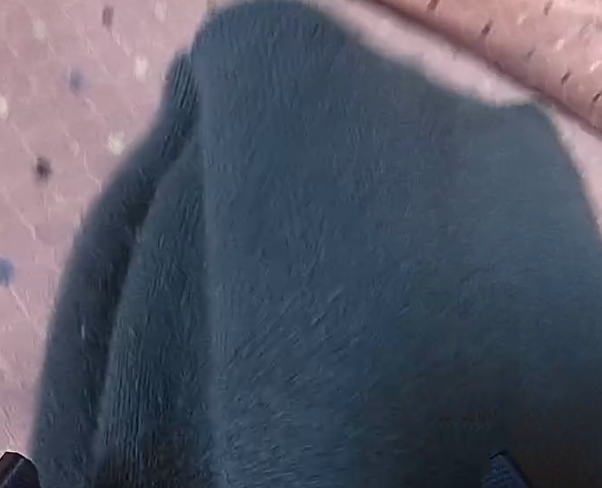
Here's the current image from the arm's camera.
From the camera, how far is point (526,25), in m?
0.419 metres.
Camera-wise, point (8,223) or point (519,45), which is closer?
Point (8,223).
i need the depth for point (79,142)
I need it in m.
0.207 metres.
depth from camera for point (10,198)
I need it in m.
0.179 metres.
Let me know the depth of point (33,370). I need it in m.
0.154 metres.
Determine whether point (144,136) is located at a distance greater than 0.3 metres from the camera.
No.
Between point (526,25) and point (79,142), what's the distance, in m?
0.387 metres.
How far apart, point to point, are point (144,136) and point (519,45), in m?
0.359 metres.
